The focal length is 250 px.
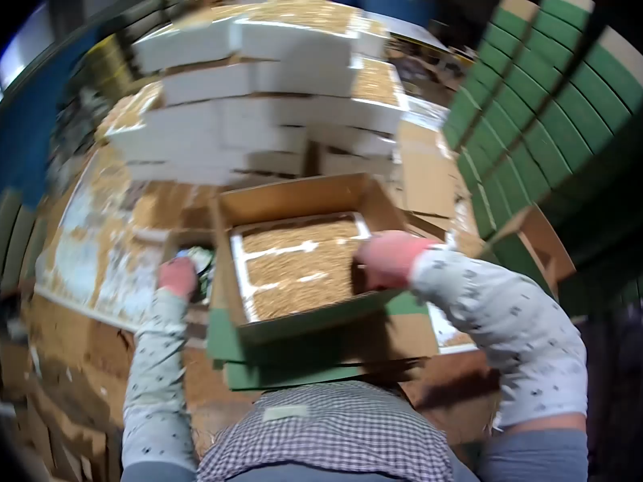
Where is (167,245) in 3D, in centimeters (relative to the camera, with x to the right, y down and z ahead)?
(-36.1, 0.8, 50.0)

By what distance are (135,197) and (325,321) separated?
70.5cm

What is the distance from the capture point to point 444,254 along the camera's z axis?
0.226 m

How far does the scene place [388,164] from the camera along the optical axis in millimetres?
567

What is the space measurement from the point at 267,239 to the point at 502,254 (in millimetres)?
571

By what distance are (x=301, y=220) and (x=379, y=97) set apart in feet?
0.952

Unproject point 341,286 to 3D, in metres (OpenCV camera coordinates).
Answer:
(0.031, 0.070, 0.380)

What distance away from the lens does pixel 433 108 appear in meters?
1.158

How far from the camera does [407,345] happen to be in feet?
1.457

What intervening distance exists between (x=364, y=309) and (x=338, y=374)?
0.460 ft

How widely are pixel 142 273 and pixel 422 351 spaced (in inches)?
29.38

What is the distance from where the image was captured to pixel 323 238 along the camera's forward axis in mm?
433

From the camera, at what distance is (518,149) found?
1.807ft

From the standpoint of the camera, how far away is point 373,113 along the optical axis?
441 millimetres

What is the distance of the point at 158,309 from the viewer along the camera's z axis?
331 millimetres

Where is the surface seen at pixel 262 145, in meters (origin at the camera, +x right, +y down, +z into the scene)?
(-0.134, -0.217, 0.522)

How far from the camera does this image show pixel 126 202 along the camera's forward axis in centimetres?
64.5

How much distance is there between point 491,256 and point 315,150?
529 mm
